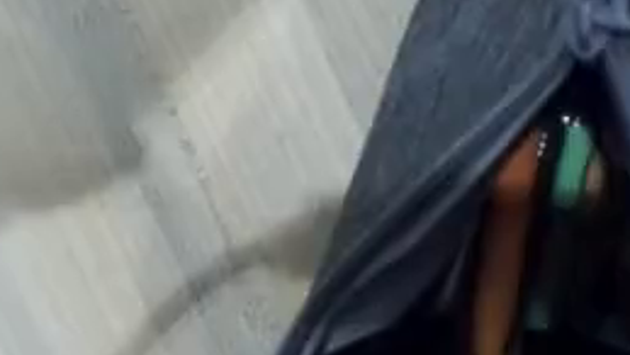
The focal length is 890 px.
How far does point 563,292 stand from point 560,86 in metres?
0.04

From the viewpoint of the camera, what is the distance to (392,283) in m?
0.18

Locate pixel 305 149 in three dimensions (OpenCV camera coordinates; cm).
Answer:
(-0.2, -0.8, 26.3)

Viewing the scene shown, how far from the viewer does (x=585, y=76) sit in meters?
0.17

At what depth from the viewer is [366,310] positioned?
0.590ft

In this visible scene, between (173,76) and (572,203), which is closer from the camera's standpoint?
(572,203)

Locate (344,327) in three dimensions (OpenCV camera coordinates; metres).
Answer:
(0.006, 0.030, 0.178)

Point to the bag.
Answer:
(470,54)

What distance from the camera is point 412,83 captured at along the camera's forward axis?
0.22 metres

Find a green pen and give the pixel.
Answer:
[570, 161]

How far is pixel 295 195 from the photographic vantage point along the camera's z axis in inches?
10.34

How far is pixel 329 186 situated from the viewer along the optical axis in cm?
26.1

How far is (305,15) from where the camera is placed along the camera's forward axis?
26.4cm

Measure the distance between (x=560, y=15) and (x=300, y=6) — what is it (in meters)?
0.11

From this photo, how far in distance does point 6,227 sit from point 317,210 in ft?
0.29

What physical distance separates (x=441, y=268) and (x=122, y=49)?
13.2cm

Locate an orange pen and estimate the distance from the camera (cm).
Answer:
[502, 300], 18.2 cm

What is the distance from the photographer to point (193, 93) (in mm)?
269

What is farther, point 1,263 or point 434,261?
point 1,263
